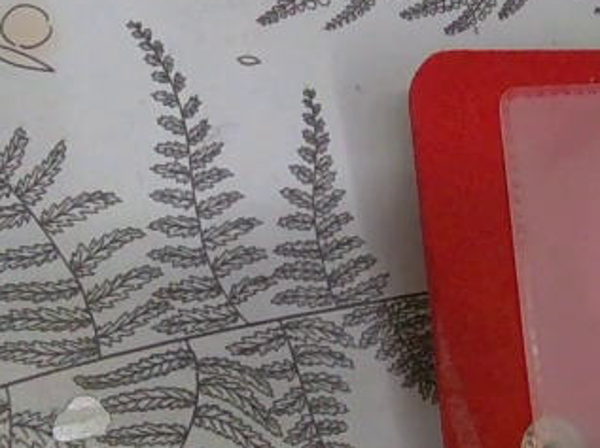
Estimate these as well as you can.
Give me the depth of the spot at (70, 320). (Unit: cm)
10 centimeters
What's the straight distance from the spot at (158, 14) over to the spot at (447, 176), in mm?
50 millimeters
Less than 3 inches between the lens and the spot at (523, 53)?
no
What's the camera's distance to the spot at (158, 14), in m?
0.11 meters
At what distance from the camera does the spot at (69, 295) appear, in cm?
10 centimeters
